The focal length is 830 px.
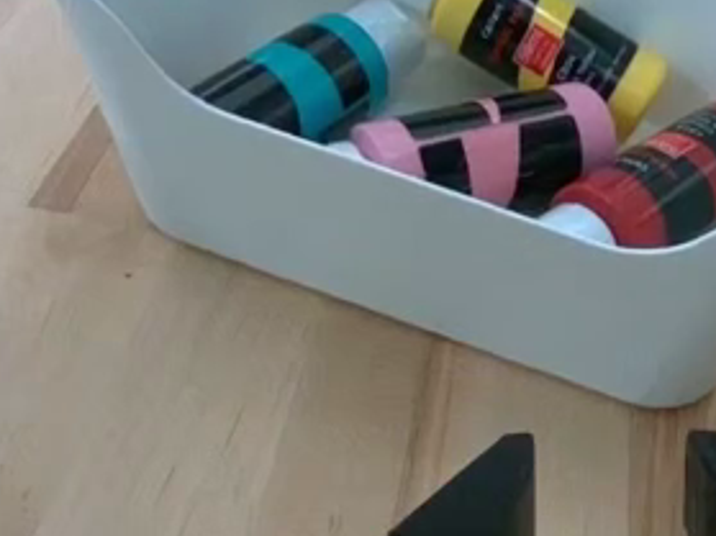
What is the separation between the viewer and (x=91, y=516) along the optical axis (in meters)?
0.195

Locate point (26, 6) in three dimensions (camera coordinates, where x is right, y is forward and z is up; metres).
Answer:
(-0.111, 0.325, 0.090)

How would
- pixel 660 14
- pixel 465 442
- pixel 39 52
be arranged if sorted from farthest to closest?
pixel 39 52 > pixel 660 14 > pixel 465 442

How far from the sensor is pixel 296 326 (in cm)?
23.1

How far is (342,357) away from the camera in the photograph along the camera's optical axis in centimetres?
22.4

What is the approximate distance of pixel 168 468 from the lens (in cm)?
20.3

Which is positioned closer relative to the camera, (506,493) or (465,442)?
(506,493)

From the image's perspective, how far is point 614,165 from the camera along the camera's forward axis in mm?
224

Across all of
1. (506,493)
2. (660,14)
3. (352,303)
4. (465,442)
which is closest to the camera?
(506,493)

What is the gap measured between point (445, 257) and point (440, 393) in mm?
40

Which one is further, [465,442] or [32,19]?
[32,19]

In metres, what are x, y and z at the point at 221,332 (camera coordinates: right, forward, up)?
(-0.034, 0.229, -0.017)

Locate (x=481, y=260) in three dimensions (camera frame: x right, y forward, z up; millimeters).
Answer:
(29, 192, 2)

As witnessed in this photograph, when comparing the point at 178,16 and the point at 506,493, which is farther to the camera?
the point at 178,16

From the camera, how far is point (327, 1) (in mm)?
297

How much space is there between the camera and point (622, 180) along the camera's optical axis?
217 millimetres

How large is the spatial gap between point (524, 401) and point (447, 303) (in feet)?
0.109

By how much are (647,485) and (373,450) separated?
69mm

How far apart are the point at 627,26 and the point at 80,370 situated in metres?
0.196

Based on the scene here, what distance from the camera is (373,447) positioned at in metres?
0.205

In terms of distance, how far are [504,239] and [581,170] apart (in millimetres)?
67

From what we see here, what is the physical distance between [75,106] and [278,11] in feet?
0.230

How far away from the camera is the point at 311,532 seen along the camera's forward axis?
191 millimetres
